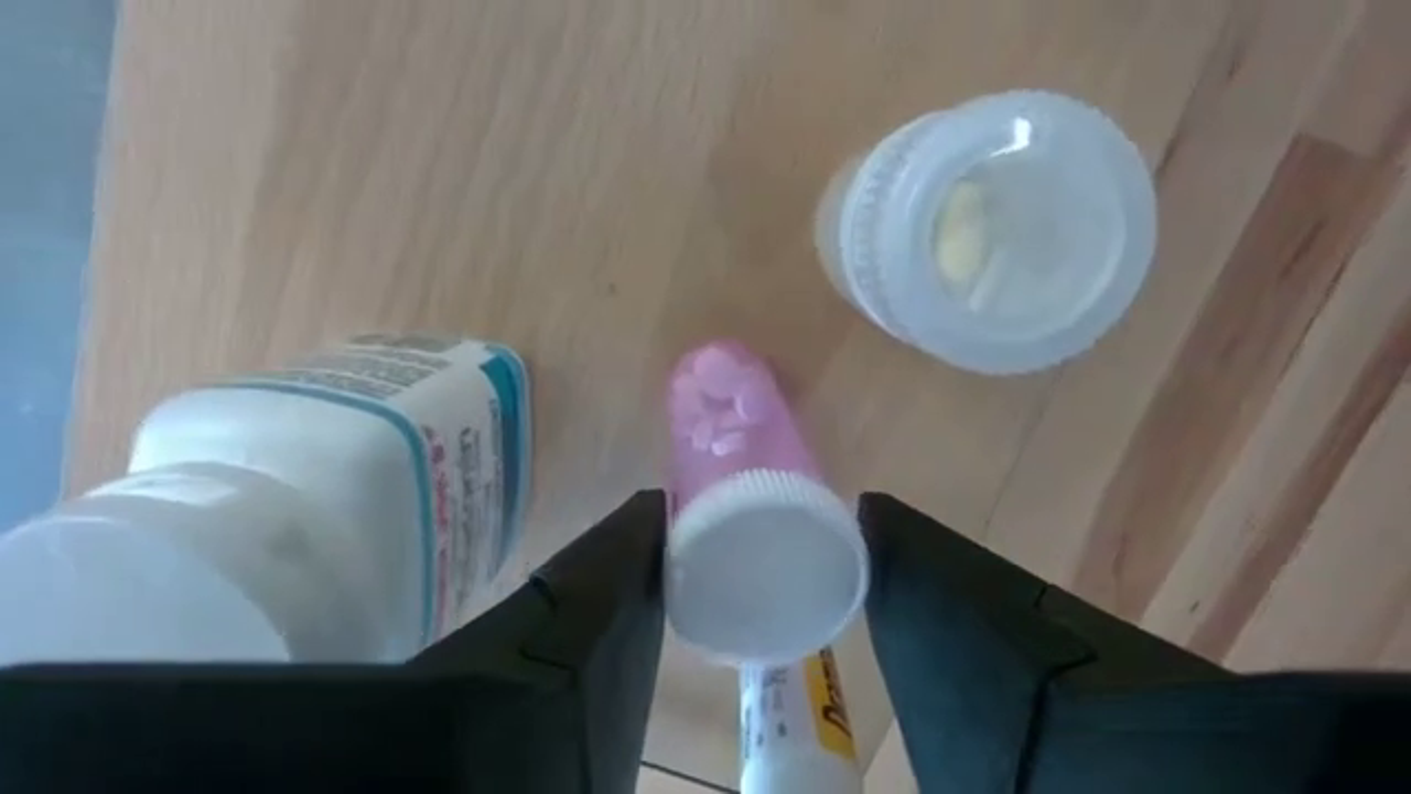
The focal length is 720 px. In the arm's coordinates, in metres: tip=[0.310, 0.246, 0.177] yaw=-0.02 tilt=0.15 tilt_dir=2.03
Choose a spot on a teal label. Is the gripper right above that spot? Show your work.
Teal label: at (468, 475)
Going straight down, the gripper lands at: (775, 527)
Gap right in the picture: about -0.047 m
Gap up in the picture: about 0.008 m
Picture right, in the arm's axes = (cos(yaw), sin(yaw)) = (cos(-0.02), sin(-0.02)) = (1.000, -0.020)
Picture up, in the arm's axes = (-sin(yaw), cos(yaw)) = (0.020, 1.000)
Move = gap right * picture right + gap up * picture up = -0.047 * (1.000, -0.020) + 0.008 * (0.020, 1.000) = (-0.047, 0.009) m
Goal = tip + move = (0.310, 0.246) + (-0.047, 0.009) = (0.263, 0.255) m
Distance to move = sqrt((-0.047)^2 + 0.009^2) = 0.048 m
Lined up (within 0.02 m)? 0.048 >= 0.02, so no
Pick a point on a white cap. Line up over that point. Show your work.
White cap: at (763, 561)
Going straight down, the gripper lands at: (775, 527)
Gap right in the picture: about -0.001 m
Gap up in the picture: about 0.003 m
Picture right, in the arm's axes = (cos(yaw), sin(yaw)) = (cos(-0.02), sin(-0.02)) = (1.000, -0.020)
Picture up, in the arm's axes = (-sin(yaw), cos(yaw)) = (0.020, 1.000)
Move = gap right * picture right + gap up * picture up = -0.001 * (1.000, -0.020) + 0.003 * (0.020, 1.000) = (-0.001, 0.003) m
Goal = tip + move = (0.310, 0.246) + (-0.001, 0.003) = (0.309, 0.249) m
Distance to move = sqrt((-0.001)^2 + 0.003^2) = 0.003 m
Lined up before moving (within 0.02 m)? 0.003 < 0.02, so yes
